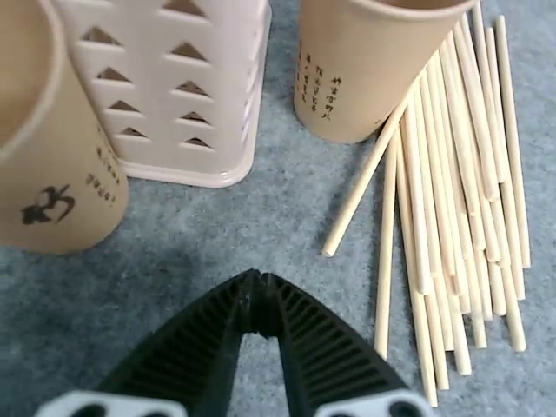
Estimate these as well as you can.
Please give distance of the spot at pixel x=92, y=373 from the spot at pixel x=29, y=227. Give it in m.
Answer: 0.060 m
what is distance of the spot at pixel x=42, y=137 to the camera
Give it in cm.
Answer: 9.7 cm
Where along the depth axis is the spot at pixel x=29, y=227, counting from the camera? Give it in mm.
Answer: 118 mm
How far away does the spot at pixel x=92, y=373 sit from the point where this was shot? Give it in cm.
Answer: 14.3 cm
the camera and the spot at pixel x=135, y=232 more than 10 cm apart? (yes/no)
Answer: Yes
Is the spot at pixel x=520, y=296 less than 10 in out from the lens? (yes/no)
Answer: Yes
